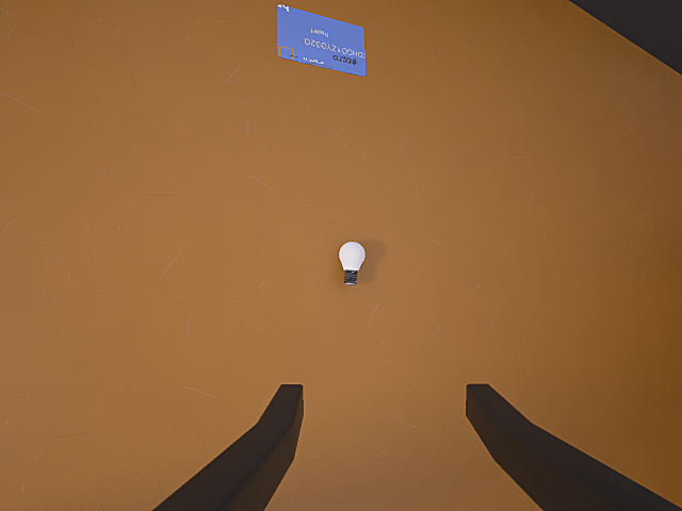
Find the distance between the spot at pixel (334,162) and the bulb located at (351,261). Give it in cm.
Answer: about 9.5 centimeters
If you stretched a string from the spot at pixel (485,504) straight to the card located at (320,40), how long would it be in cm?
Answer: about 45.0 centimeters
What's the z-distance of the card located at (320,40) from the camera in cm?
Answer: about 34.0 centimeters
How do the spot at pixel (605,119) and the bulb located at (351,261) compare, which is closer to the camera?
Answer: the bulb located at (351,261)
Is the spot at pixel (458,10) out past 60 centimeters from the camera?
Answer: no
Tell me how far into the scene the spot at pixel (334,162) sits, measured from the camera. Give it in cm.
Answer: about 32.5 centimeters
